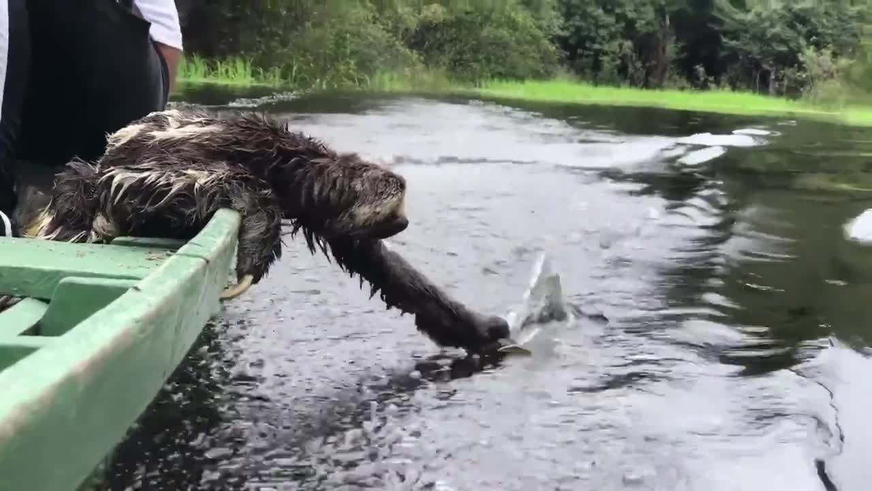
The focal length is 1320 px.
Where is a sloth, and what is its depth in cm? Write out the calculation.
Position in the image: (266, 196)
Endpoints: (74, 158), (503, 319)
Apparent span = √((503 - 74)² + (319 - 158)²) = 458 px
Actual span ≈ 68.0 cm
Depth = focal length · actual span / apparent span = 1320 · 68.0 / 458 = 196.0 cm
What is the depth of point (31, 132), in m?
2.246
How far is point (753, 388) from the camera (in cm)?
213.3
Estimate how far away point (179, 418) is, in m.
2.003
